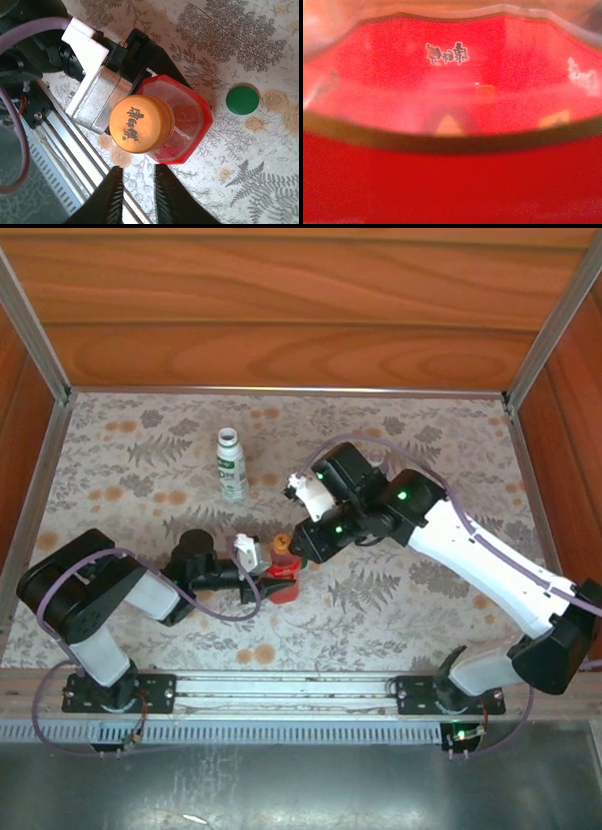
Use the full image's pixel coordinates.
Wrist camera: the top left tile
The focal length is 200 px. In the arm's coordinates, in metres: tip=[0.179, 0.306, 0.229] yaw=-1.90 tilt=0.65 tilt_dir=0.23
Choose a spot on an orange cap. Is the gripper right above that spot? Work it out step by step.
Orange cap: pixel (140, 123)
Where the gripper would land: (164, 157)
Offset right in the picture ≈ 0.002 m
Offset up in the picture ≈ 0.024 m
Picture right, in the arm's axes = (cos(yaw), sin(yaw)) = (cos(-1.90), sin(-1.90)) = (-0.323, -0.946)
Picture up, in the arm's axes = (-sin(yaw), cos(yaw)) = (0.946, -0.323)
Move = offset right × picture right + offset up × picture up = 0.002 × (-0.323, -0.946) + 0.024 × (0.946, -0.323) = (0.022, -0.010) m
Target = tip + move = (0.179, 0.306) + (0.022, -0.010) = (0.201, 0.296) m
Distance to move = √(0.022² + (-0.010)²) = 0.024 m
Lined up (within 0.02 m)? 0.024 ≥ 0.02, so no
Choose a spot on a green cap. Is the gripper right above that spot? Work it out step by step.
Green cap: pixel (242, 100)
Where the gripper would land: (164, 157)
Offset right in the picture ≈ 0.068 m
Offset up in the picture ≈ 0.053 m
Picture right, in the arm's axes = (cos(yaw), sin(yaw)) = (cos(-1.90), sin(-1.90)) = (-0.323, -0.946)
Picture up, in the arm's axes = (-sin(yaw), cos(yaw)) = (0.946, -0.323)
Move = offset right × picture right + offset up × picture up = 0.068 × (-0.323, -0.946) + 0.053 × (0.946, -0.323) = (0.028, -0.081) m
Target = tip + move = (0.179, 0.306) + (0.028, -0.081) = (0.207, 0.225) m
Distance to move = √(0.028² + (-0.081)²) = 0.086 m
Lined up (within 0.02 m)? 0.086 ≥ 0.02, so no
